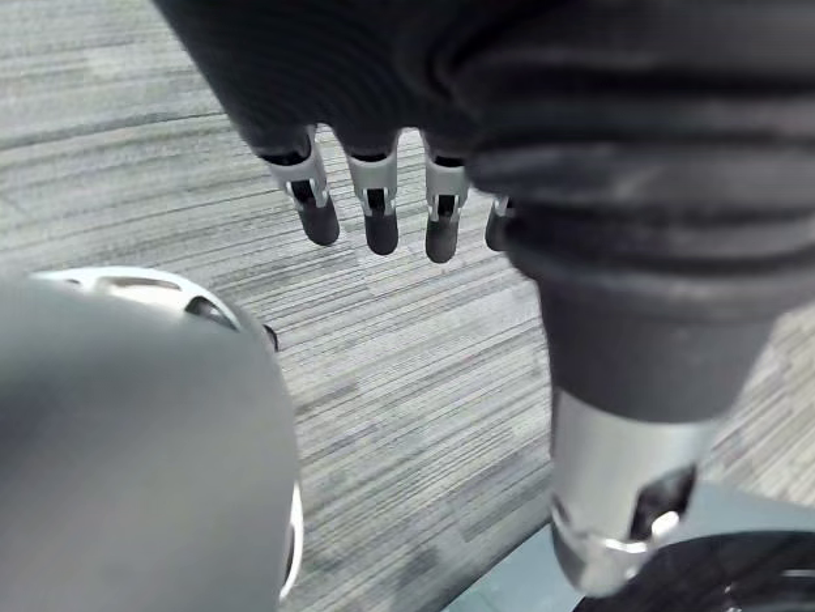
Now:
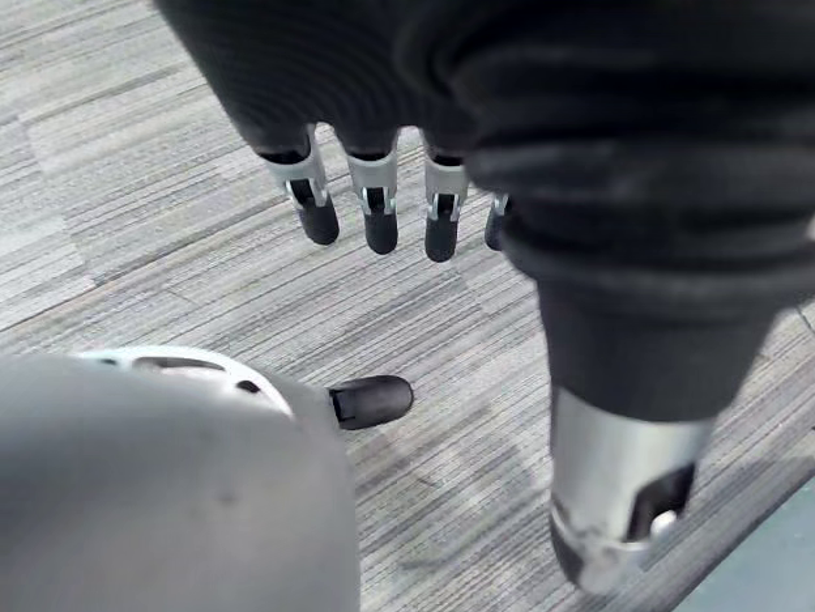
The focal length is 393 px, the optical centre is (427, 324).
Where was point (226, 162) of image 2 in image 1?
[102, 56]
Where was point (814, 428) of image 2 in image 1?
hidden
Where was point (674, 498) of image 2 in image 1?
on the gripper
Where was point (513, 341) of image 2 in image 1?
[393, 325]
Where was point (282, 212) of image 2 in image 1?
[161, 133]
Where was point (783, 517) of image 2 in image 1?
hidden
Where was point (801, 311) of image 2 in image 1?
hidden
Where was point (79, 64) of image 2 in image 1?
out of view
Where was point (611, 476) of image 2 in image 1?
on the gripper
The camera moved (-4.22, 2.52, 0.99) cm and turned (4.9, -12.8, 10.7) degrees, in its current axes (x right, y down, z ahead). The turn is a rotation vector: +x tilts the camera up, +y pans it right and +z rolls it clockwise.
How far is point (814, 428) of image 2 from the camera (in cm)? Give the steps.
Match in image 1: hidden, so can't triangulate
Estimated depth ≈ 62.6 cm
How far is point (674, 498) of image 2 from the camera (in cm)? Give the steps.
Match in image 1: it moves with the camera, so can't triangulate
Estimated depth ≈ 8.8 cm
